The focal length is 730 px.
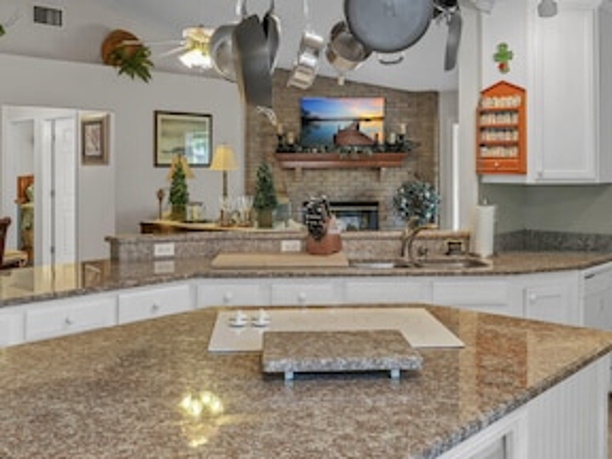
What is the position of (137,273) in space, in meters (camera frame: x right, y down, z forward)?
(-0.78, 0.19, 3.43)

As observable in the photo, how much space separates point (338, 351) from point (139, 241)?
7.18ft

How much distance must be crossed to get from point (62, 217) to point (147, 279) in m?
4.61

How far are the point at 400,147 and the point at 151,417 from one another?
8340mm

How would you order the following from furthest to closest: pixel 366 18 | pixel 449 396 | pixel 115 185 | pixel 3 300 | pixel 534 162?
1. pixel 115 185
2. pixel 534 162
3. pixel 3 300
4. pixel 366 18
5. pixel 449 396

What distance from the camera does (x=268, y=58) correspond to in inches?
82.4

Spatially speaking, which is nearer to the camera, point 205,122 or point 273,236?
point 273,236

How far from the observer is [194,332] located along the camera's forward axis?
219 centimetres

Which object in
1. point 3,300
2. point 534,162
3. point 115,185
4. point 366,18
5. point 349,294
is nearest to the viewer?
point 366,18

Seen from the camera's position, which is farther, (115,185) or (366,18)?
(115,185)

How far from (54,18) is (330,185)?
4140mm

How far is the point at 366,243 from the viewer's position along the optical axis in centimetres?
409

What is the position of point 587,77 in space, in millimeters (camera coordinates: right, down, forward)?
(1610, -873, 4119)

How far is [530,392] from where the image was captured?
1.65 meters

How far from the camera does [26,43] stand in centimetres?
674

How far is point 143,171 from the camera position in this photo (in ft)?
25.1

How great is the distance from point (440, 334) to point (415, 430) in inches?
28.6

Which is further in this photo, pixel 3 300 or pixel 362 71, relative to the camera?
pixel 362 71

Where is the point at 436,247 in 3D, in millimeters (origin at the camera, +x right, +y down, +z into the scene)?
(734, 91, 4159)

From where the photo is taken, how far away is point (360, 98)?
31.2 feet

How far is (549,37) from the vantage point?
4184 millimetres

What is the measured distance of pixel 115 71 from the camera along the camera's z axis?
7289 mm

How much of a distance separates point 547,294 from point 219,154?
4550mm
